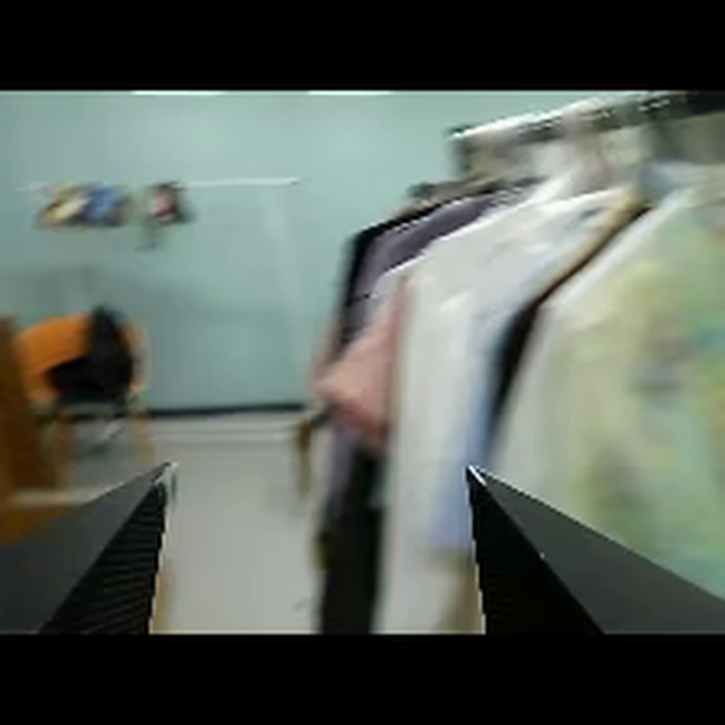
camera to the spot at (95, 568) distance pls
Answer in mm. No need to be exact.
147 millimetres
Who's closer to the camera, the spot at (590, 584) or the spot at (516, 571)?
The spot at (590, 584)
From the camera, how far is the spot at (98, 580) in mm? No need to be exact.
151 millimetres
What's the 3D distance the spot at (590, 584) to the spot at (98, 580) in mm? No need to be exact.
96 millimetres
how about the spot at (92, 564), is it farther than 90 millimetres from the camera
Yes
